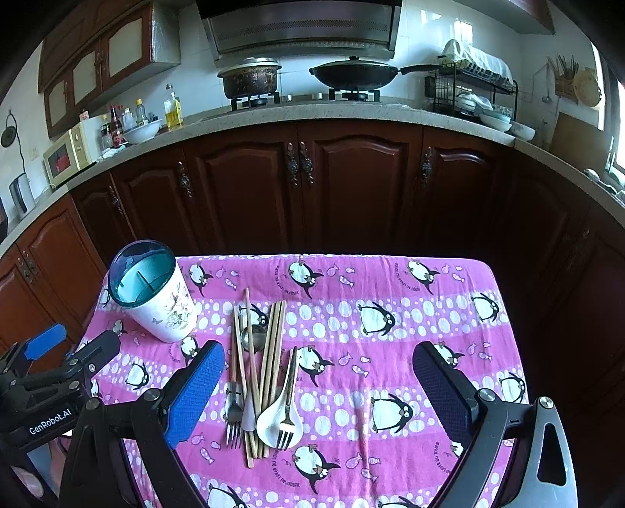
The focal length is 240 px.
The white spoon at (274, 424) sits 23.8 centimeters from the camera.
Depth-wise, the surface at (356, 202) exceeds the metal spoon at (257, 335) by 44.9 centimeters.
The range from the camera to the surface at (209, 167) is 69.4 centimeters.
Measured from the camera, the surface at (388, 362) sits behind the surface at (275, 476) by 10.4 centimeters.
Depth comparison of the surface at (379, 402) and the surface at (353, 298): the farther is the surface at (353, 298).
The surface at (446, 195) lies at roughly 73.6 centimeters from the camera.
